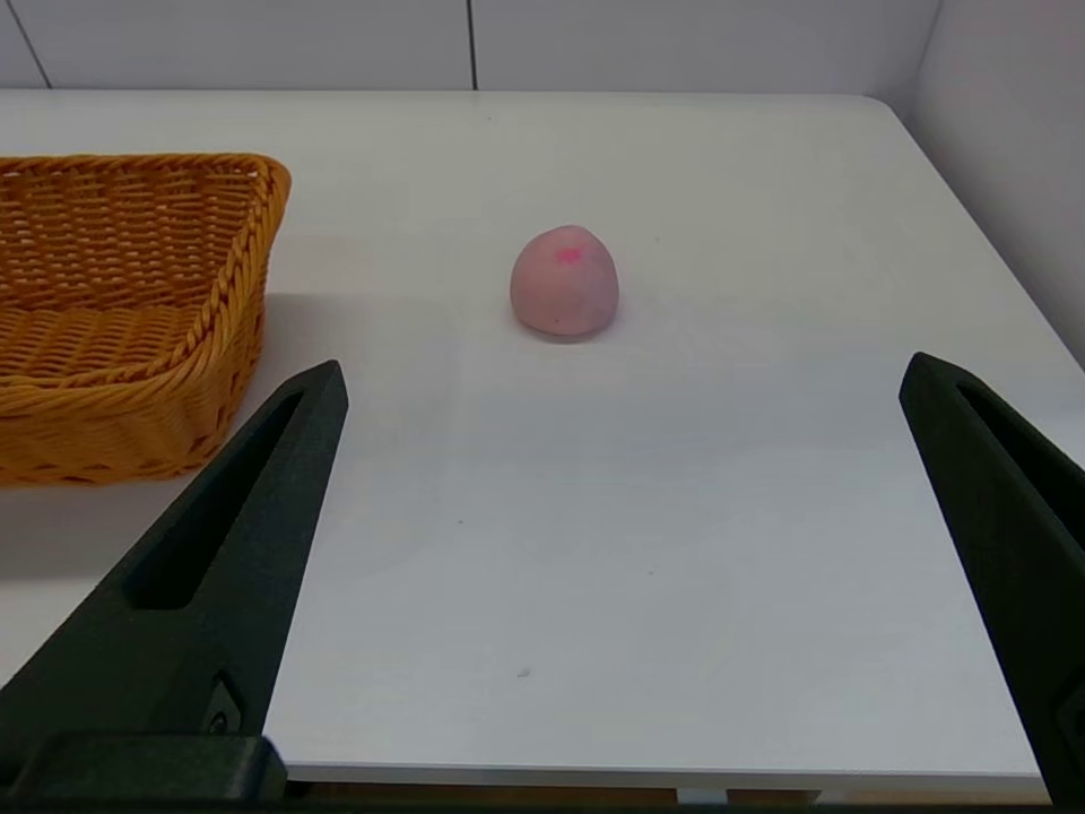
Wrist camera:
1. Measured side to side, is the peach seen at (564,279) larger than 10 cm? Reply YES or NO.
NO.
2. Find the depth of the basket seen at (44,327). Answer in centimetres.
39.7
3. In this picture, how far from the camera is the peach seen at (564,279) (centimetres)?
37.4
